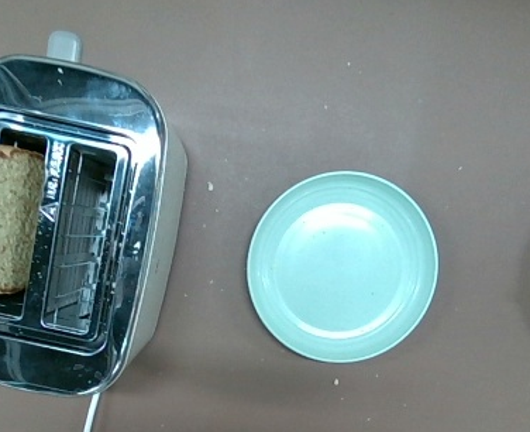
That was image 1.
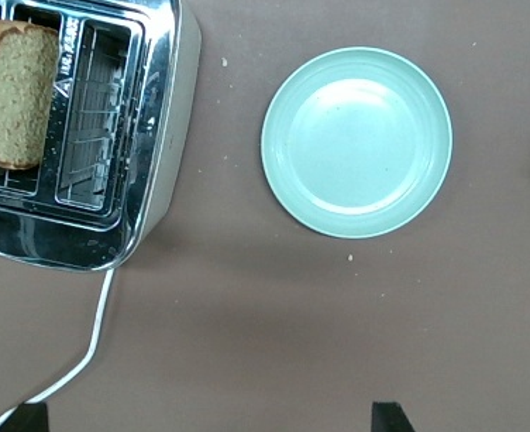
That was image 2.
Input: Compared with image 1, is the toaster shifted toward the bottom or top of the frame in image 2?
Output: top
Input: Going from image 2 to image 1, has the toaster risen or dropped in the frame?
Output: dropped
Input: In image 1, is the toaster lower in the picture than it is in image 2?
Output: yes
